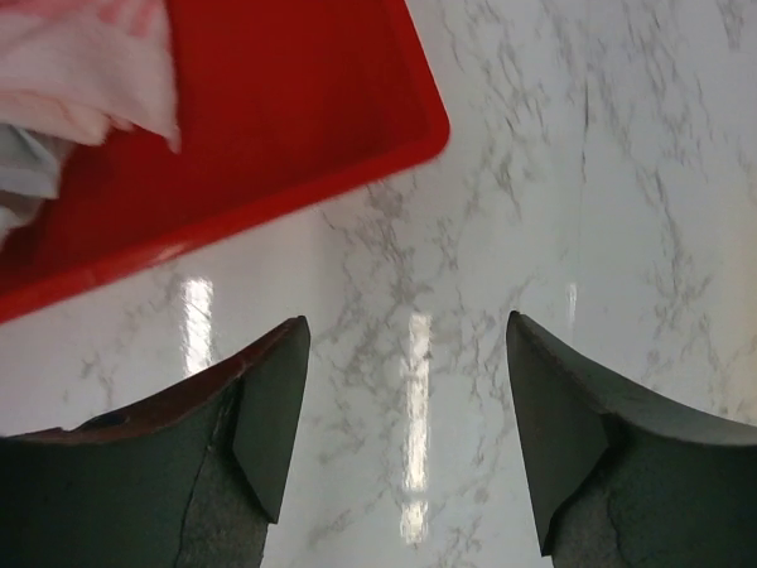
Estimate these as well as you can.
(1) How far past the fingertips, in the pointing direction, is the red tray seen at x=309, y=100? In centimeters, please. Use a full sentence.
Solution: Along the tool axis, the red tray seen at x=309, y=100 sits beyond the tool tip by 23.7 centimeters.
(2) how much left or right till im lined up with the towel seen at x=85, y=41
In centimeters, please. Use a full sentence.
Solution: Measured sideways from the fingers, the position of the towel seen at x=85, y=41 is 18.1 centimeters to the left.
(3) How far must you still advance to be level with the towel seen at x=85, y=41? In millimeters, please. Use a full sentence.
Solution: The along-axis distance from the fingertips to the towel seen at x=85, y=41 works out to 193 millimeters.
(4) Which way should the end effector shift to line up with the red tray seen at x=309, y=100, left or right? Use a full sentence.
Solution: The side of the gripper that the red tray seen at x=309, y=100 is on is the left.
